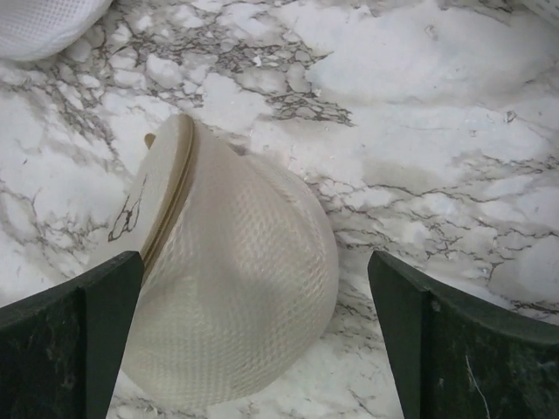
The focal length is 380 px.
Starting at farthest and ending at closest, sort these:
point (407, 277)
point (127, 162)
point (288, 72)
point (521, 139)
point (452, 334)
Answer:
point (127, 162) → point (288, 72) → point (521, 139) → point (407, 277) → point (452, 334)

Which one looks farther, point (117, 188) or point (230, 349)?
point (117, 188)

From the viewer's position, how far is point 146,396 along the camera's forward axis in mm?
315

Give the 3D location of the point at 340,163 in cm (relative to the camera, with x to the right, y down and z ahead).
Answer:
(4.4, -3.4, 28.1)

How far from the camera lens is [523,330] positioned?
0.07 meters

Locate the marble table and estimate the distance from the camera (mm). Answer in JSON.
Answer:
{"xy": [465, 175], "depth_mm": 260}

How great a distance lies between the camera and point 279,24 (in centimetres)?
29.5

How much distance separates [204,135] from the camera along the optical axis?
0.20 meters

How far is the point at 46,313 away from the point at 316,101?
241mm

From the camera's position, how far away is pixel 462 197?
261 mm

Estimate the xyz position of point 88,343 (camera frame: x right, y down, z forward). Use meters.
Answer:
(-0.053, 0.038, 0.104)

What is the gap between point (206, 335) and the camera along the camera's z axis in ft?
0.66

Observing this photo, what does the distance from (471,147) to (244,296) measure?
183 millimetres

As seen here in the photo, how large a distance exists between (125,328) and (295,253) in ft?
0.35

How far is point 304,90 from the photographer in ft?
0.95

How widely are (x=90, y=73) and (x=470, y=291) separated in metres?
0.36

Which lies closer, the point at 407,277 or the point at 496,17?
the point at 407,277

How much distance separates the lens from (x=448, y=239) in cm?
26.2
